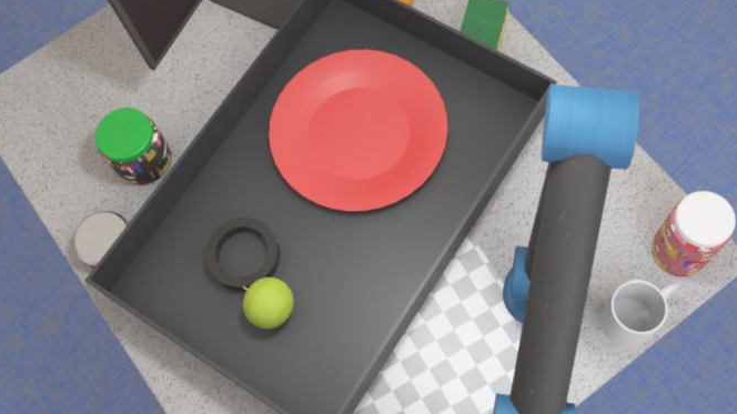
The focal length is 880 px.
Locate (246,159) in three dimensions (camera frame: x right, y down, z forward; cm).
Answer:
(-18.5, -7.3, 133.3)

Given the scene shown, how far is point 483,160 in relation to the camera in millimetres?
1301

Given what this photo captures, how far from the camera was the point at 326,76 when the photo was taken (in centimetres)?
135.8

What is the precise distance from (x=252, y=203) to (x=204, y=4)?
36.9cm

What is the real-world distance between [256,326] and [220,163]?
0.263 meters

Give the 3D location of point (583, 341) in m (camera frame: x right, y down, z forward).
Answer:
(0.295, 0.184, 1.196)

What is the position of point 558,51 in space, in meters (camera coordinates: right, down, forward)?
(0.454, -0.371, 2.085)

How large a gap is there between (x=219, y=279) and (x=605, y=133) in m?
0.661

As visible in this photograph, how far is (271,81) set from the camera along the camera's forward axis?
137.8 cm

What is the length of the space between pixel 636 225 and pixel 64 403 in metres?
1.270

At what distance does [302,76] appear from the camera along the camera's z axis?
1.354m

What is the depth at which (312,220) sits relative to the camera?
4.226 feet

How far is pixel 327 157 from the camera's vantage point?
131.9 centimetres

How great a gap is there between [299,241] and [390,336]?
0.222 meters

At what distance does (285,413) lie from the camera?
1.118 m

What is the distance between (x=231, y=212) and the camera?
1303 mm

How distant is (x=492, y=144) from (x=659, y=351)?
2.510ft

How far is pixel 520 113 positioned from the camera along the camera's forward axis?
1.323 m
